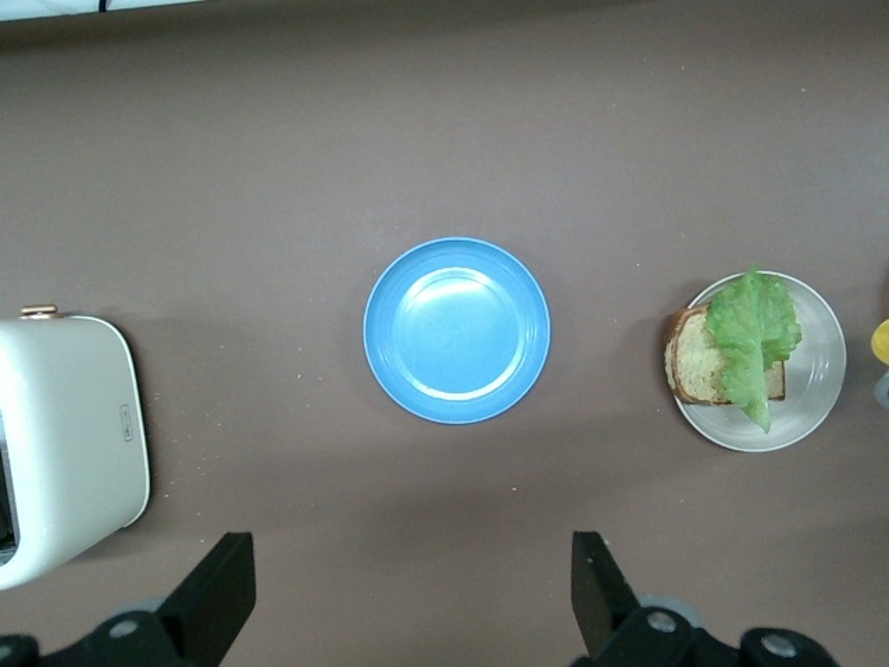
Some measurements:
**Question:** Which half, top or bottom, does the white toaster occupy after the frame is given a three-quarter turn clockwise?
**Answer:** Bottom.

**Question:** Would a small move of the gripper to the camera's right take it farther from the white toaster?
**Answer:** Yes.

